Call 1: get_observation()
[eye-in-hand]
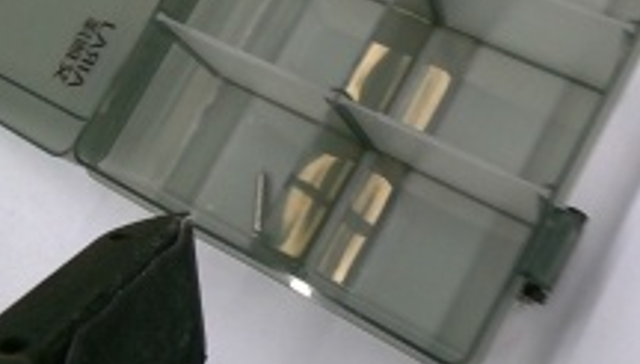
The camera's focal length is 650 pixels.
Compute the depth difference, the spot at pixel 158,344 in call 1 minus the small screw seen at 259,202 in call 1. -13.3 cm
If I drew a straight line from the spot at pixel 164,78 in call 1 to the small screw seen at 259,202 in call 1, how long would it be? 5.9 cm
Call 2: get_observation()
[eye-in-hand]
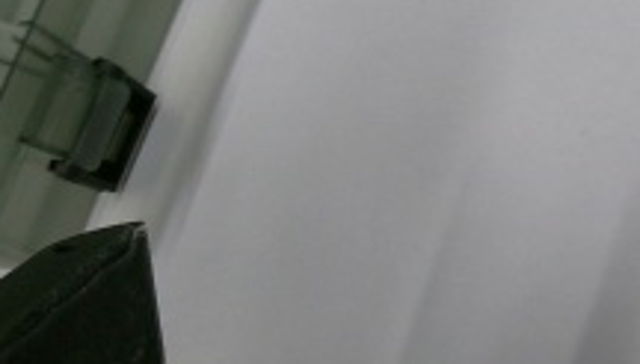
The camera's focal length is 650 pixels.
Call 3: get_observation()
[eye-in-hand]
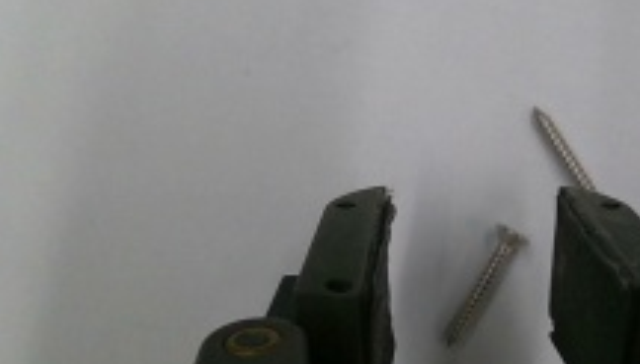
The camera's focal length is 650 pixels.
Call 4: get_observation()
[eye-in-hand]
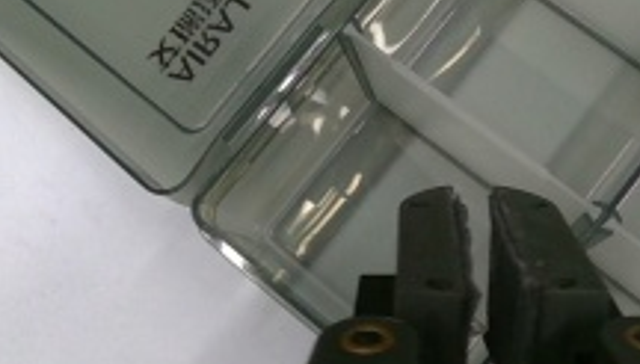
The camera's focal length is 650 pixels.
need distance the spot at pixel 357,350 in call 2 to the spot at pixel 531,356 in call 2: 4.0 cm
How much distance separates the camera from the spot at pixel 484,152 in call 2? 15.0 cm
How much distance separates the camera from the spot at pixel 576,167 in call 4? 15.4 cm
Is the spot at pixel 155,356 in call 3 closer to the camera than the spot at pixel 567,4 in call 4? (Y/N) Y
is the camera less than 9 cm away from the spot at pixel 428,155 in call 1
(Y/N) N
